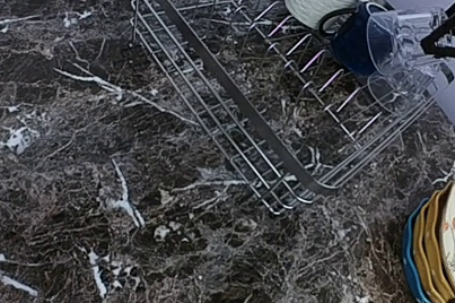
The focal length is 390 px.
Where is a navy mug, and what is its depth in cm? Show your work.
Location: (350, 48)
Edge pixels: (349, 8), (367, 75)
Apparent size = √((367 − 349)² + (75 − 8)²) = 69 px
Real size ≈ 10.7 cm
Distance = focal length × real size ÷ apparent size = 390 × 10.7 ÷ 69 = 60.5 cm
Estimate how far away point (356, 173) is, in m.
0.486
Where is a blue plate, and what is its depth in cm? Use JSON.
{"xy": [408, 237], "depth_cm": 43.7}
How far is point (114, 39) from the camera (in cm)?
43.0
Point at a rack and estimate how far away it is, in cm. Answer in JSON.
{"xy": [292, 121], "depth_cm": 49.2}
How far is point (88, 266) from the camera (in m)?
0.276
